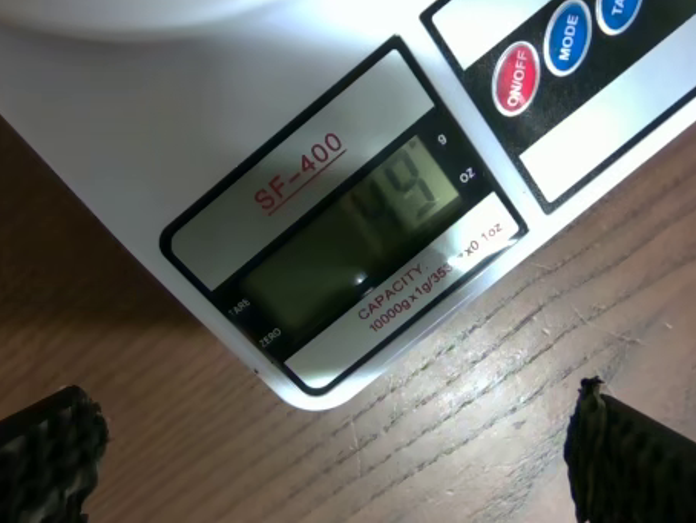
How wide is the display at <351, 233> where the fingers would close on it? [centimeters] 2.2 cm
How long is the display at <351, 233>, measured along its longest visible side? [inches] 2.0 in
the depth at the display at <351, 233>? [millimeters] 113 mm
